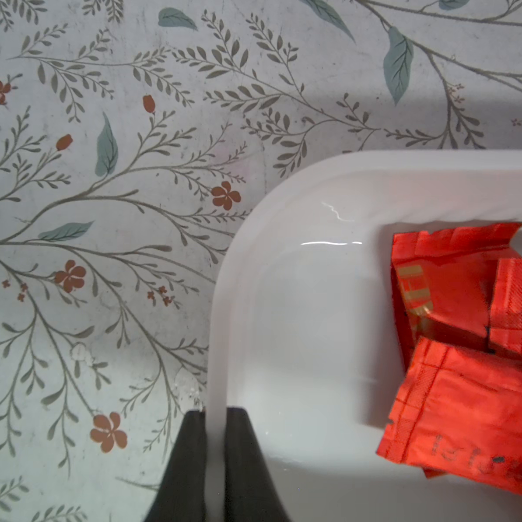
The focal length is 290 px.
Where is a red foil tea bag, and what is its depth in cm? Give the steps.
Pixel: (486, 422)
Edges: (489, 484), (520, 362)
Apparent size = sqrt((520 - 489)**2 + (484 - 362)**2) = 126 px
Real size ~ 4.9 cm
Depth = focal length * real size / apparent size = 290 * 4.9 / 126 = 11.3 cm
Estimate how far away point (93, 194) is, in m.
0.158
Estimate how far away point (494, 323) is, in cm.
12.1
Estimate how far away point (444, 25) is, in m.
0.157
